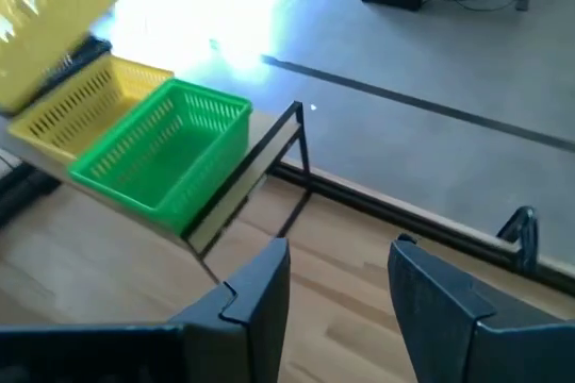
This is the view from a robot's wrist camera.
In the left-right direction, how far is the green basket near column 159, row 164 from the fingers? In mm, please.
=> left 175
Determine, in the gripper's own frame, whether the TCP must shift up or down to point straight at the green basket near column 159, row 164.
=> down
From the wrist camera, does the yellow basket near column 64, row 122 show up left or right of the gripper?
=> left
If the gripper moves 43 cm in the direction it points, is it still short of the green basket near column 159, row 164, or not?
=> no
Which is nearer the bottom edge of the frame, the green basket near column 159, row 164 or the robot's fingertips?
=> the robot's fingertips
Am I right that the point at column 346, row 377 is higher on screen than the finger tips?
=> no
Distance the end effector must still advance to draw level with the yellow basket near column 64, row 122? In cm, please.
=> 32.4
